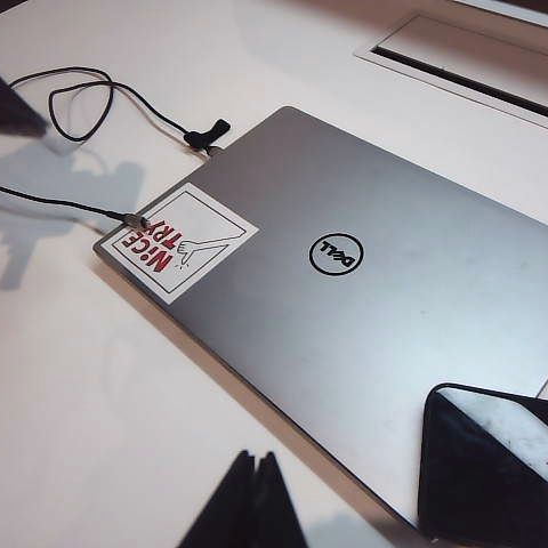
Relative to the jaws, the side-to-side position of the phone is 121mm to the right.
Laterally, the silver Dell laptop lies away from the gripper tips by 30mm to the right.
Along where the gripper points, the separation between its tips and the phone is 117mm.
